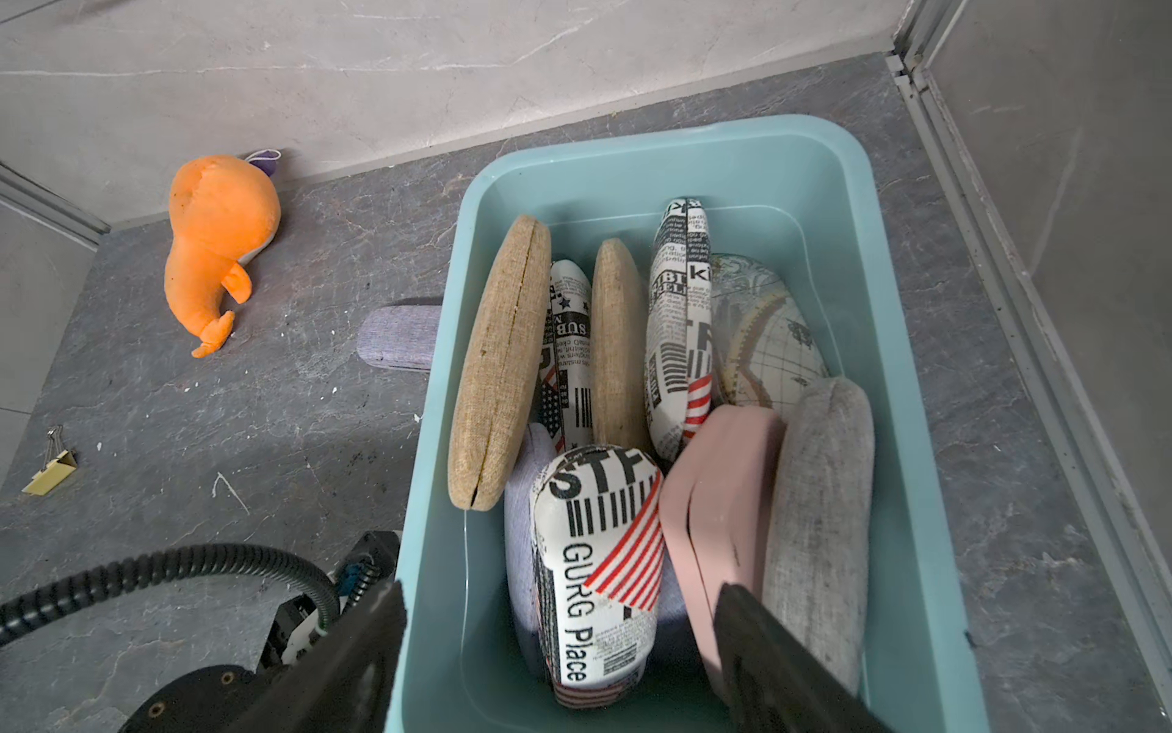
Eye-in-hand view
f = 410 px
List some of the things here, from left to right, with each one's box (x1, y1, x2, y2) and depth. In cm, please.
- orange plush toy: [164, 150, 280, 358]; 48.3 cm
- light blue plastic bin: [388, 115, 988, 733]; 24.8 cm
- pink glasses case: [659, 405, 784, 696]; 15.7 cm

